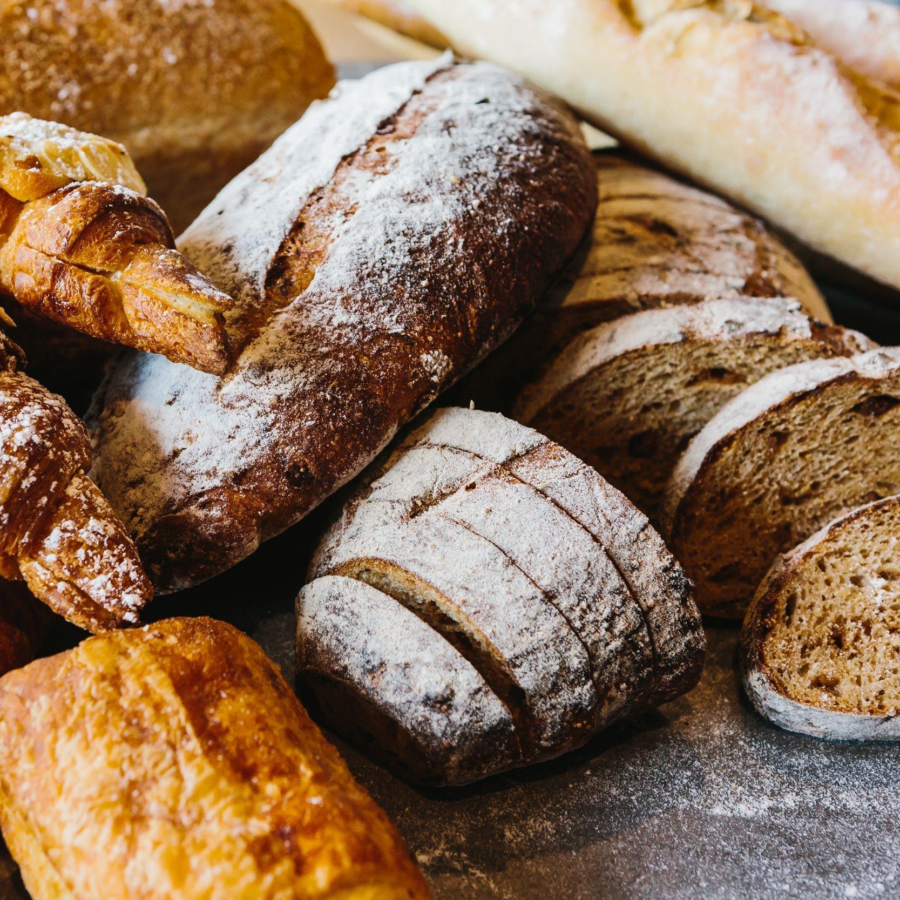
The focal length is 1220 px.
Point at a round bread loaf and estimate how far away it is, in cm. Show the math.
Pixel: (345, 303)
Opposite edges: (134, 537), (531, 88)
Size in the image = sqrt((531 - 134)**2 + (537 - 88)**2) = 599 px
True size ~ 21.1 cm
Depth = focal length * true size / size in the image = 1220 * 21.1 / 599 = 43.0 cm
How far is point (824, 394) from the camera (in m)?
0.43
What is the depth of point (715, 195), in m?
0.57
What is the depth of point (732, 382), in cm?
46.2
